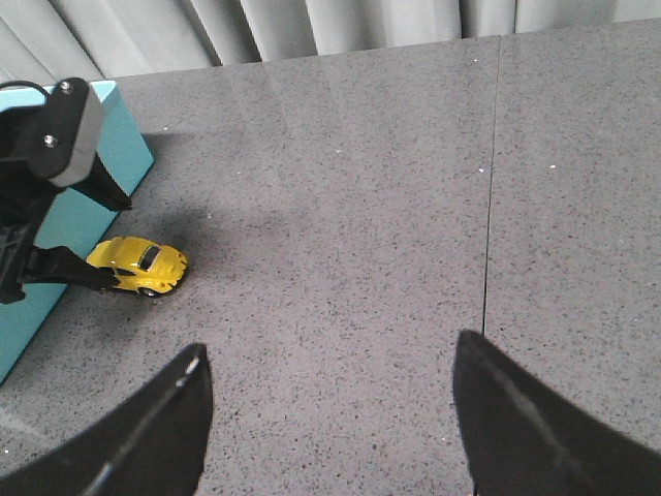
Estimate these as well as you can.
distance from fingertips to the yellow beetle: 360 mm
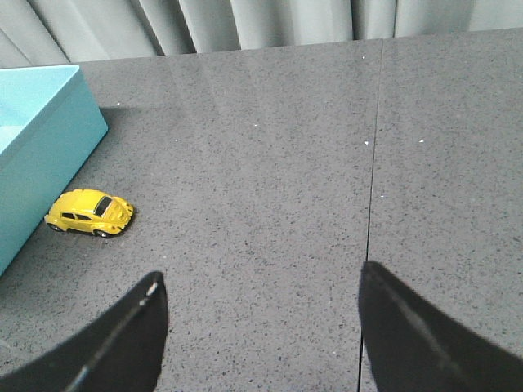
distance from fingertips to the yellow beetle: 366 mm
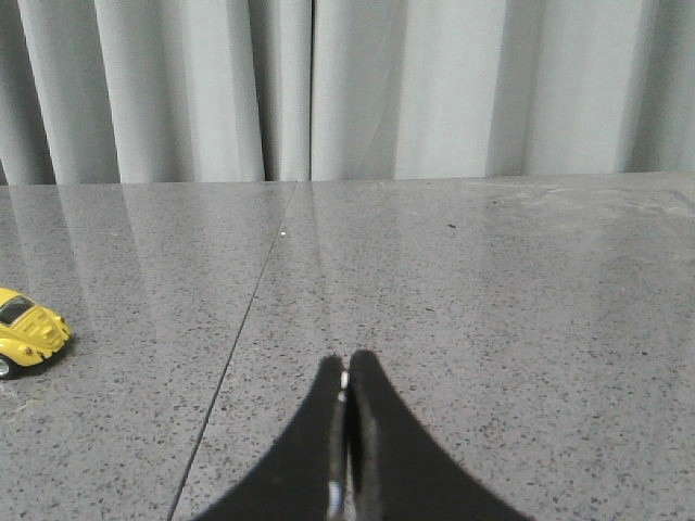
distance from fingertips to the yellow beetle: 258 mm
